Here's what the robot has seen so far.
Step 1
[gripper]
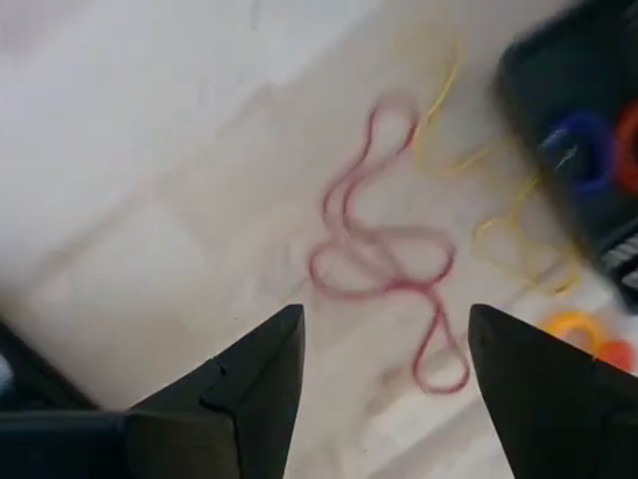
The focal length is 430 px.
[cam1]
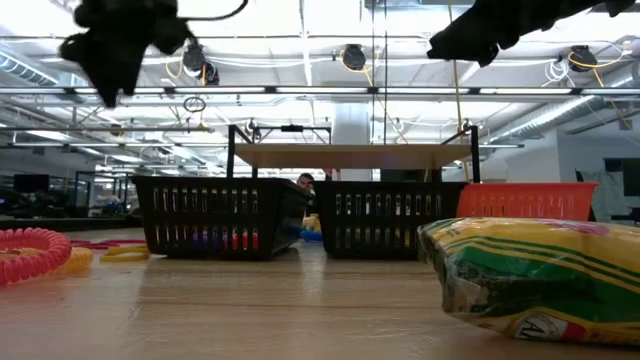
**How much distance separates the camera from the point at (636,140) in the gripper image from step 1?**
24.1 cm.

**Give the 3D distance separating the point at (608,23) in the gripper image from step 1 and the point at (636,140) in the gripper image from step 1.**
That's roughly 6.8 cm.

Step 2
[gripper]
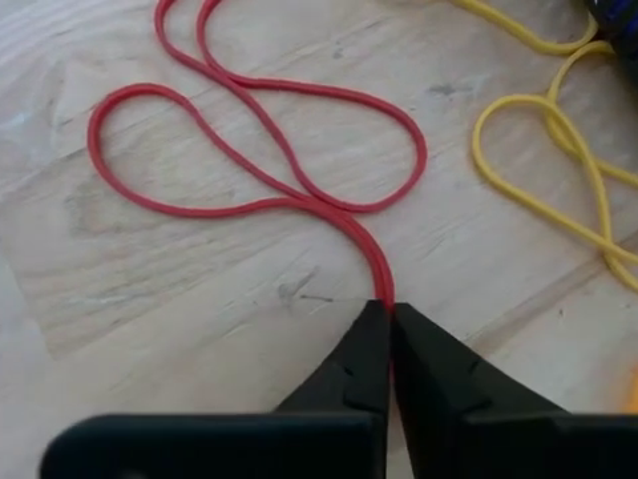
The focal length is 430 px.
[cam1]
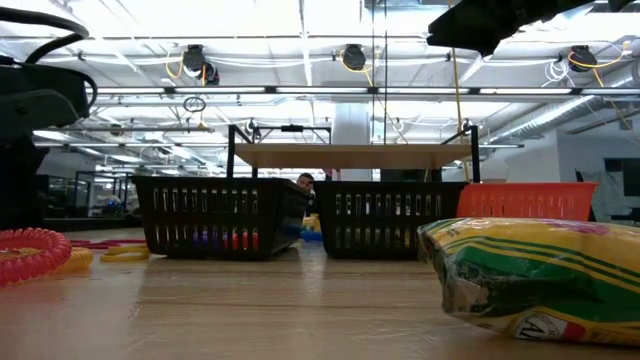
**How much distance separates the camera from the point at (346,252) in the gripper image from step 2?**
It's about 10.6 cm away.

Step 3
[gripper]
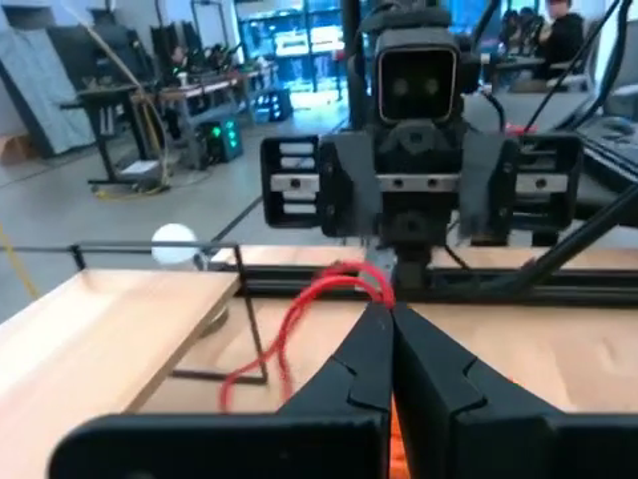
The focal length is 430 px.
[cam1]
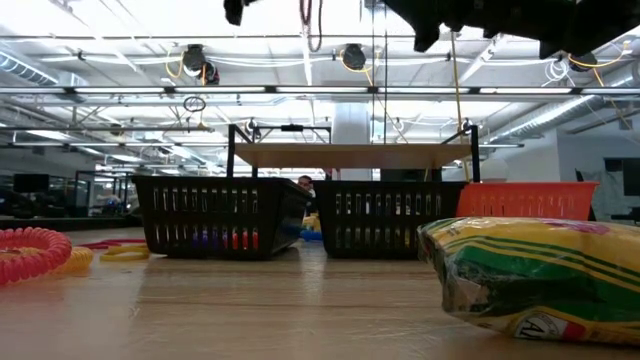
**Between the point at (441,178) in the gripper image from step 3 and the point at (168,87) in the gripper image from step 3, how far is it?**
approx 451.0 cm

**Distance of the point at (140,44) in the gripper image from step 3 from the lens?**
412.2 cm or so.

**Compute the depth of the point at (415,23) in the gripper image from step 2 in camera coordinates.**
Approximately 11.6 cm.

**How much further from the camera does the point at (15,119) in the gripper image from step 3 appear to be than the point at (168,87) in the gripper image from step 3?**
86.2 cm farther.

